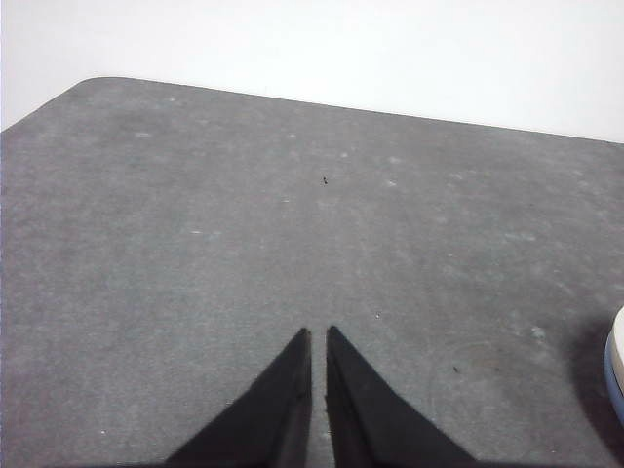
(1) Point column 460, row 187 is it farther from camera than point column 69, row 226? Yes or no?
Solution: Yes
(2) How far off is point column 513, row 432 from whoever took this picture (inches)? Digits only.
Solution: 9.8
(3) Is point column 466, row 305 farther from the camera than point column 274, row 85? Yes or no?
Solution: No
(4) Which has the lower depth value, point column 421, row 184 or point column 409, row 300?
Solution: point column 409, row 300
